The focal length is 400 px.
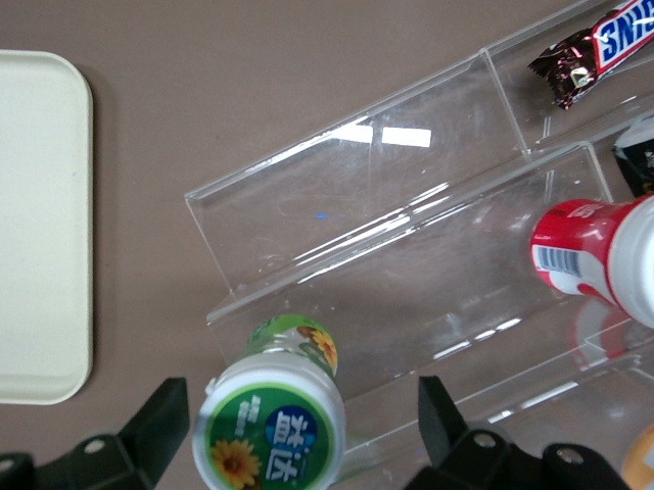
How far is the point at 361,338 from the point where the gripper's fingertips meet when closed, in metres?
0.159

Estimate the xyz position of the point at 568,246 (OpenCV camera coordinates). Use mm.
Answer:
(110, 0, 181)

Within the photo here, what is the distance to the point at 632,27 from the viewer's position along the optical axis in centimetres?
24.5

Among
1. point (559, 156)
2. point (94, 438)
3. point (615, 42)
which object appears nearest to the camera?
point (94, 438)

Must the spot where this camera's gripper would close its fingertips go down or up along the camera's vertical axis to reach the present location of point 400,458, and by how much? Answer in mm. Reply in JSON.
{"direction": "down", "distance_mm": 118}

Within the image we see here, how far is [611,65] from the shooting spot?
25.0cm

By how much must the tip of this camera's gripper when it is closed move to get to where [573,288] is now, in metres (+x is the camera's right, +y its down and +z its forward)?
(0.128, -0.032, 0.035)

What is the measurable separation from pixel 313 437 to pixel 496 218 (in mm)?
229

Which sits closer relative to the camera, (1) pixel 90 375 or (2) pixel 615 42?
(2) pixel 615 42

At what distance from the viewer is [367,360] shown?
12.19 inches

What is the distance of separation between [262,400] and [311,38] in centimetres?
26.6

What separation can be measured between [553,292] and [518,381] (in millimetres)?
75

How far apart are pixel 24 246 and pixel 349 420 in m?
0.290

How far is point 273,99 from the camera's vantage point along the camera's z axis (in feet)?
0.984

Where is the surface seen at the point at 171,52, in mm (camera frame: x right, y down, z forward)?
(-123, -148, 299)

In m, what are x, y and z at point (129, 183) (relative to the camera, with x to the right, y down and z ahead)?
(-0.157, -0.049, 0.304)

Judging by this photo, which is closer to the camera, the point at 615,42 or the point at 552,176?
the point at 615,42

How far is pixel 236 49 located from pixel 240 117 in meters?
0.052

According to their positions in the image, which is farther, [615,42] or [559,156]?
[559,156]

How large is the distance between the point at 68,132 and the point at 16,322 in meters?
0.155

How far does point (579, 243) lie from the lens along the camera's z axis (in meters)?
0.173

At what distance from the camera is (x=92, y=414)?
12.37 inches

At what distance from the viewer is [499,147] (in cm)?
30.0

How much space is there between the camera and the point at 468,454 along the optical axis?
9.0 centimetres

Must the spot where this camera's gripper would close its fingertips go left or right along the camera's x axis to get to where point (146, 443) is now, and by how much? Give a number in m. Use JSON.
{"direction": "left", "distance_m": 0.041}

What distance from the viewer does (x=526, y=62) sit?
296 millimetres

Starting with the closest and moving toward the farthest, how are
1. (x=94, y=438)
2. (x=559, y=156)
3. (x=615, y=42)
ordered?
(x=94, y=438), (x=615, y=42), (x=559, y=156)
